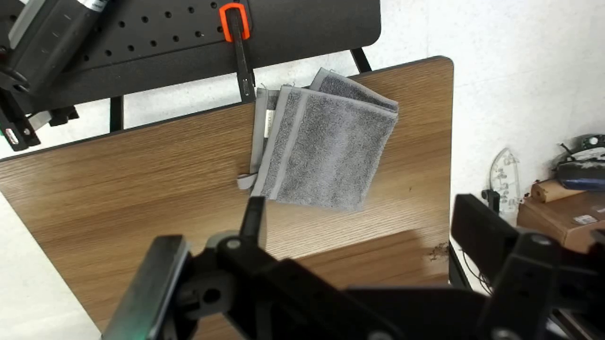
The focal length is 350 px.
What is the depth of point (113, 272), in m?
0.547
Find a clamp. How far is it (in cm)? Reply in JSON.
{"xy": [242, 62], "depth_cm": 38.7}
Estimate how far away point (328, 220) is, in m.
0.554
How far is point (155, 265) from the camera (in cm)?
10.1
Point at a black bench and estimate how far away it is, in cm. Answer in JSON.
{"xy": [312, 23], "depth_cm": 41.4}
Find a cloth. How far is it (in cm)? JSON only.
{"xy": [331, 151], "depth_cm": 46.2}
